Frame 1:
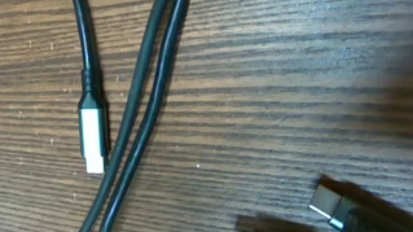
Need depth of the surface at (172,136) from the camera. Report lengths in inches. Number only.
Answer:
6.3
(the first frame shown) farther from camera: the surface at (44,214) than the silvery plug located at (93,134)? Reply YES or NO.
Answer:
YES
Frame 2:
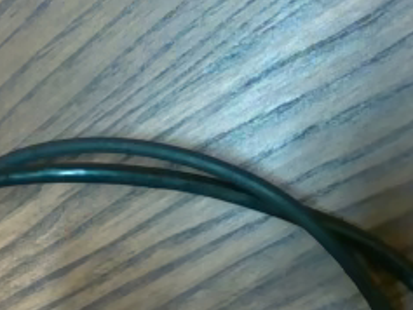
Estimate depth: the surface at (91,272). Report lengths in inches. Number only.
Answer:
6.1
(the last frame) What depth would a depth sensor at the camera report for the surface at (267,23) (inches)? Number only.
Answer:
5.7
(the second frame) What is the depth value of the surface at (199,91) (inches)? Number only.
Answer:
5.8
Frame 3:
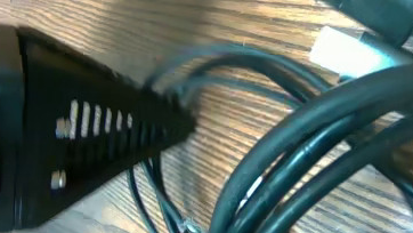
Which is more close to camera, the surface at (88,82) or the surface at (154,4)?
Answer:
surface at (88,82)
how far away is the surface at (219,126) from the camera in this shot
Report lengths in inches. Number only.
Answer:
6.7
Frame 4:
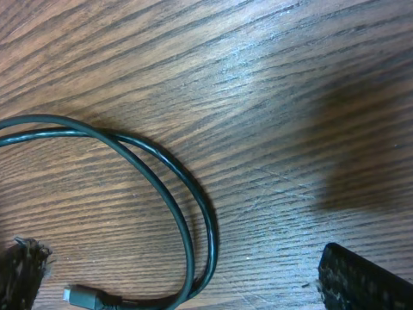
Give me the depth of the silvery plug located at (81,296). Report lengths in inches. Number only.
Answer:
6.8
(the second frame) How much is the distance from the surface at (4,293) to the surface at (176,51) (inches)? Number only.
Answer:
3.4
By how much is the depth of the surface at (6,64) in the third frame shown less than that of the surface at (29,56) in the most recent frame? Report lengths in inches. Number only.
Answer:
1.1
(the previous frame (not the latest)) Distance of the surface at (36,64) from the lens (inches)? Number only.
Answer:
4.7
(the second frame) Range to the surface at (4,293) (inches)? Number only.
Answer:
6.3
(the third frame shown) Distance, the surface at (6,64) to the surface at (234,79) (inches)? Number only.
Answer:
3.5
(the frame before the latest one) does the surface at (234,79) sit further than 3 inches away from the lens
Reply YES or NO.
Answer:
YES
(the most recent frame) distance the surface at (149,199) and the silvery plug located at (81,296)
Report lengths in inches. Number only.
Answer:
3.6
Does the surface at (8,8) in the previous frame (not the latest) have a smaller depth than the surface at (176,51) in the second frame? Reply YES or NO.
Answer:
NO
